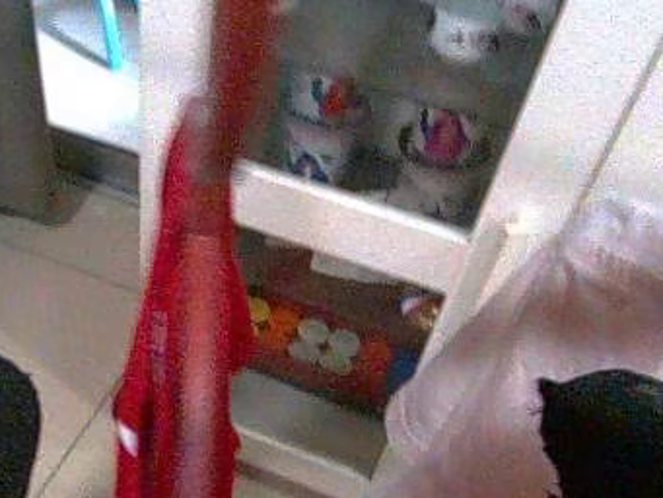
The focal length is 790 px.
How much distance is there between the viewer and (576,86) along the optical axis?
0.512 meters

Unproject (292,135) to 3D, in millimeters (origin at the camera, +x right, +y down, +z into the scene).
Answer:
(-39, -107, 768)

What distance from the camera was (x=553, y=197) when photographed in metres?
0.587

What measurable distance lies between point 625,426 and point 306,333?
932 mm

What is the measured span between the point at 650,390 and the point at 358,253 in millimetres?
626

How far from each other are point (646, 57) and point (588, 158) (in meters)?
0.085

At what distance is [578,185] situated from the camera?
1.861ft

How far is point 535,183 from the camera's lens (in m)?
0.583

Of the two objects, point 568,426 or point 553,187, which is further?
point 553,187

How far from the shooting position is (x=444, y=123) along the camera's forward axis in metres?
0.707

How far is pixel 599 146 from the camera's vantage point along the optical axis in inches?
21.18

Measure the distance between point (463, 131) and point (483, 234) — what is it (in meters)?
0.103

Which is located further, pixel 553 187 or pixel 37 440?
pixel 553 187

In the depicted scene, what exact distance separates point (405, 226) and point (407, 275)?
0.165ft

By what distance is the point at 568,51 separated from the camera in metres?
0.493

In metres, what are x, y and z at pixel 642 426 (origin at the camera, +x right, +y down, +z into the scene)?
(0.033, 0.019, 0.087)

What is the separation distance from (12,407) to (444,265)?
63.5cm

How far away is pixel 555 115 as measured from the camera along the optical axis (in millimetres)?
534

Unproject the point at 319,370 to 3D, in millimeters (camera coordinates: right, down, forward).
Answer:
(-16, 157, 1008)

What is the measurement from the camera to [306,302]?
3.146 feet
